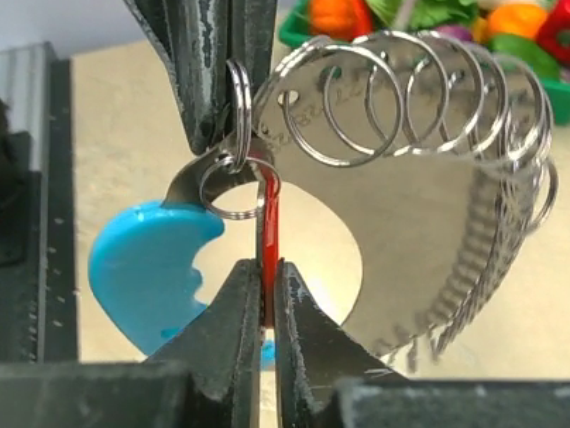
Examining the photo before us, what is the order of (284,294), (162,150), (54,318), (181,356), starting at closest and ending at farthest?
1. (181,356)
2. (284,294)
3. (54,318)
4. (162,150)

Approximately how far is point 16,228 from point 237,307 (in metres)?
0.557

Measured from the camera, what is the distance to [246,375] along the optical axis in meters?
0.081

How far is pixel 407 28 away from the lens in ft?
2.147

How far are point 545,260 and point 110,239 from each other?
50.3cm

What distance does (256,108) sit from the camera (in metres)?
0.114

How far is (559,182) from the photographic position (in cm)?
58.7

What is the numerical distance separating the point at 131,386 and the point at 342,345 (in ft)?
0.193

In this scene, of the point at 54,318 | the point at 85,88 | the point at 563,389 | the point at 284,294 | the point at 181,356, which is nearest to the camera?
the point at 563,389

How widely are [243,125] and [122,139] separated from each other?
1.972 feet

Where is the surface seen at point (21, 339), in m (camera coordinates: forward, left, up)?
(0.514, 0.247, -0.117)

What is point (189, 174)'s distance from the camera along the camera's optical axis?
0.381ft

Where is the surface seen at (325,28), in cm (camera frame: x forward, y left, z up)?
(67.3, -4.9, 22.5)

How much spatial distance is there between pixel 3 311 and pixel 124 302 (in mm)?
468

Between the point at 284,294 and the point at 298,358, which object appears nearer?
the point at 298,358

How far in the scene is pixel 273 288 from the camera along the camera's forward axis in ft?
0.433

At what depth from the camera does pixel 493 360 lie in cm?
47.5

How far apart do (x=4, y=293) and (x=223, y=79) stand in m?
0.520

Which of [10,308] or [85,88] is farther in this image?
[85,88]

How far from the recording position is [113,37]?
82.7 cm

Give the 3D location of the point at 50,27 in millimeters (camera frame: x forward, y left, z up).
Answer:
(790, 341, 271)

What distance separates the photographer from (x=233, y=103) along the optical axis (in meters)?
0.111

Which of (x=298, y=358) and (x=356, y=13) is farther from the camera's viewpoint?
(x=356, y=13)
